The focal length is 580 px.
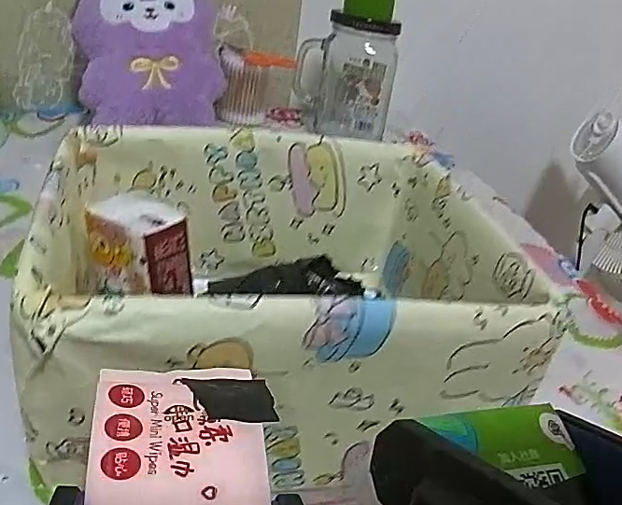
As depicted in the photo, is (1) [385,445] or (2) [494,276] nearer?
(1) [385,445]

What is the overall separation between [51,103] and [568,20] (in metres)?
0.738

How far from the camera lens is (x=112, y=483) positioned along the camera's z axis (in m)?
0.106

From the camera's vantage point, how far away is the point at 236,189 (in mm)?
302

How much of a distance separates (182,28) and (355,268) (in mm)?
319

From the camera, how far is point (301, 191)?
313 millimetres

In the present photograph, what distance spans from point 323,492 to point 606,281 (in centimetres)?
73.5

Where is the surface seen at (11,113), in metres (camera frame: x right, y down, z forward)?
(-0.321, -0.168, 0.567)

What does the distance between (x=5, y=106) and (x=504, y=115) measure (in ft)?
2.234

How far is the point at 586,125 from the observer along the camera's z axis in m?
0.771

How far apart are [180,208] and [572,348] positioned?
0.895ft

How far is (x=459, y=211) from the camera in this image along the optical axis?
27.8cm

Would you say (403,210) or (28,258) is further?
(403,210)

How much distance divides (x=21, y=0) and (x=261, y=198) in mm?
436

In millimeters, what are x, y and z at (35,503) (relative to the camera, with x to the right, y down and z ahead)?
(-106, 97, 190)

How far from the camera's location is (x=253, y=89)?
0.596 metres

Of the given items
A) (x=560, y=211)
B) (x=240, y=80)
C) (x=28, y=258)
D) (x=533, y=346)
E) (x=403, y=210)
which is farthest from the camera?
(x=560, y=211)

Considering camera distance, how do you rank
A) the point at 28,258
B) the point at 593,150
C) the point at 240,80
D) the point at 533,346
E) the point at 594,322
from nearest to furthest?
the point at 28,258, the point at 533,346, the point at 594,322, the point at 240,80, the point at 593,150

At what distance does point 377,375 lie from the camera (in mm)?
188

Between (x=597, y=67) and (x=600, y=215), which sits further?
(x=597, y=67)

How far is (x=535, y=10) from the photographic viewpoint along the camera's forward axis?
74.8cm

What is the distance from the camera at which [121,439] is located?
0.117 meters

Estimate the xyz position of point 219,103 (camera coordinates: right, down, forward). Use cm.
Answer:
(-9.3, -16.4, 60.8)
